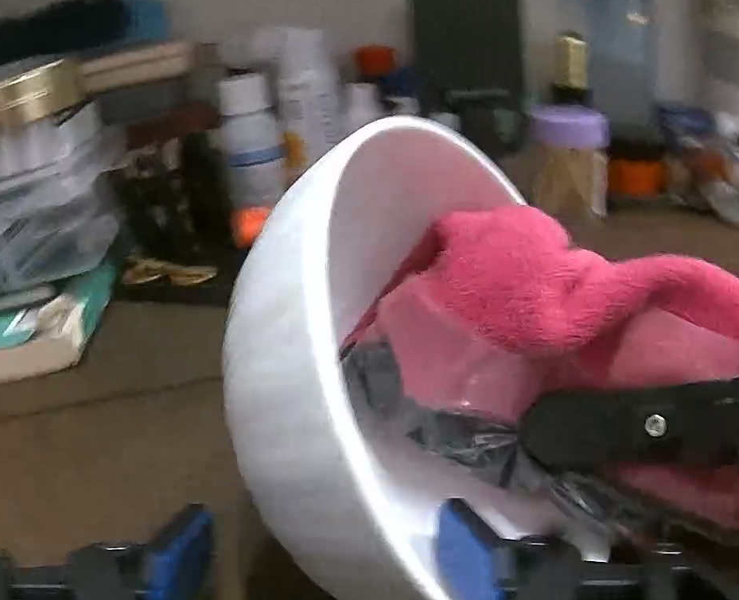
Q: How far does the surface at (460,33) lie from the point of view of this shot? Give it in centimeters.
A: About 29.8 cm
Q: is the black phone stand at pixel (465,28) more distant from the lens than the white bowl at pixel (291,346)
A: Yes
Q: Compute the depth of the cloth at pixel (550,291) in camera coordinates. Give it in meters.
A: About 0.138 m
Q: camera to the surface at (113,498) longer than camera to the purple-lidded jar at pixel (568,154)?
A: No
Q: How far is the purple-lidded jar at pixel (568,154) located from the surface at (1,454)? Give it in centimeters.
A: About 33.1 cm
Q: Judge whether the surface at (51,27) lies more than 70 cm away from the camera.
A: No
